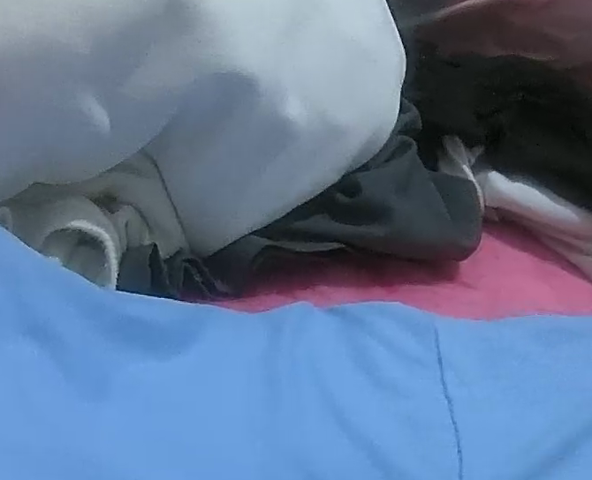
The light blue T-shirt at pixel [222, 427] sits 6.7 inches from the camera.
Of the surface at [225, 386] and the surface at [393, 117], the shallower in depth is the surface at [225, 386].
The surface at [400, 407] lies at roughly 7.3 inches from the camera.
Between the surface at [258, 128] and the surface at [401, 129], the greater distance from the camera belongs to the surface at [401, 129].
